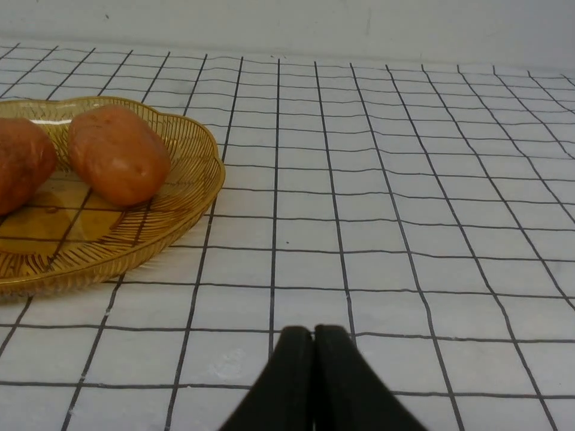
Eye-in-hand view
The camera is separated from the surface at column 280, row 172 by 473 mm.
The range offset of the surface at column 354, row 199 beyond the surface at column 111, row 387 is 169 mm.
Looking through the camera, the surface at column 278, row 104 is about 601 mm away.
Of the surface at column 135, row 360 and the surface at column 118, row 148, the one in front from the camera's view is the surface at column 135, row 360.
